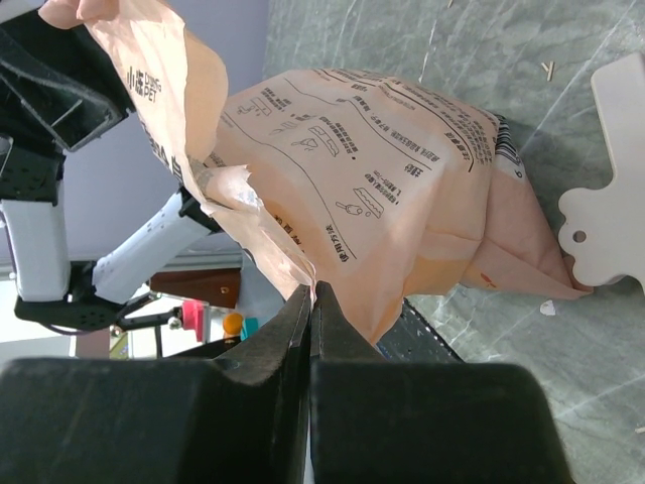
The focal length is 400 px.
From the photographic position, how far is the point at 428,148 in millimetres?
187

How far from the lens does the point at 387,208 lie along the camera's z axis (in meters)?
0.171

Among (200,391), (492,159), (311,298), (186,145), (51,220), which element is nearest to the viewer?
(200,391)

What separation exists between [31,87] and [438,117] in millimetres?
315

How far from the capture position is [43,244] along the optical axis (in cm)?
49.0

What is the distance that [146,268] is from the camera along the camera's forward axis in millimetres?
574

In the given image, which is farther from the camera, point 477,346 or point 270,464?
point 477,346

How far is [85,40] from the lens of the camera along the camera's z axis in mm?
320

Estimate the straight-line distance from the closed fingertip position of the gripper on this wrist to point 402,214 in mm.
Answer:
51

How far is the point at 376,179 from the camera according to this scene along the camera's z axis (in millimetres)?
180

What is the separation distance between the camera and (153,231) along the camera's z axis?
0.547 m

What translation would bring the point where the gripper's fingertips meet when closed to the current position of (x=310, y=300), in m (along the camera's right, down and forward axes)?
(0.000, 0.000, -0.030)

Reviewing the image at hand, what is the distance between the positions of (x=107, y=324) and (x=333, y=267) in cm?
58.1

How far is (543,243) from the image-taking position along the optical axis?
0.196 metres

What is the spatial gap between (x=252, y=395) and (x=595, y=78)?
8.43 inches

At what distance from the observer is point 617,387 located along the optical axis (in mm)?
185

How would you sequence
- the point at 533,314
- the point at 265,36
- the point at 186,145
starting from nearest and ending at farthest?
the point at 186,145
the point at 533,314
the point at 265,36

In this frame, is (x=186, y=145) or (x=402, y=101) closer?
(x=186, y=145)

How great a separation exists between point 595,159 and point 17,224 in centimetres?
56.5

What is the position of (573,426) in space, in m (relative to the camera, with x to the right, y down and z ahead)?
(0.128, 0.098, 0.205)

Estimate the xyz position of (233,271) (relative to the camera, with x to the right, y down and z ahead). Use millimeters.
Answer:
(-228, 75, 933)

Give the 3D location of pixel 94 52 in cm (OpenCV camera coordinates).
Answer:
(-19.4, -15.4, 32.2)

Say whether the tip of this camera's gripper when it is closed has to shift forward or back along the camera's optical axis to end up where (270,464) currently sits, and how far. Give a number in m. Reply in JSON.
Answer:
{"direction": "back", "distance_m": 0.089}

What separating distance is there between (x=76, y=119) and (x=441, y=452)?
1.241 ft

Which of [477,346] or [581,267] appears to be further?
[477,346]

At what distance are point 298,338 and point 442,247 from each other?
0.112 m

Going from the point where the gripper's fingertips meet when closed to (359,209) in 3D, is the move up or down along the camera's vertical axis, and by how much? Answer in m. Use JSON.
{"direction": "up", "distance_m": 0.032}
